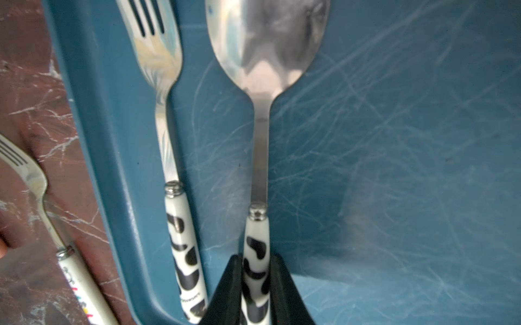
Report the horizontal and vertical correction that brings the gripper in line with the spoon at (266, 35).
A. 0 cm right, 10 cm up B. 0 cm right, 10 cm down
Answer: A. 0 cm right, 10 cm up
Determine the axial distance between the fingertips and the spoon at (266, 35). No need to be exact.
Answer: 1 cm
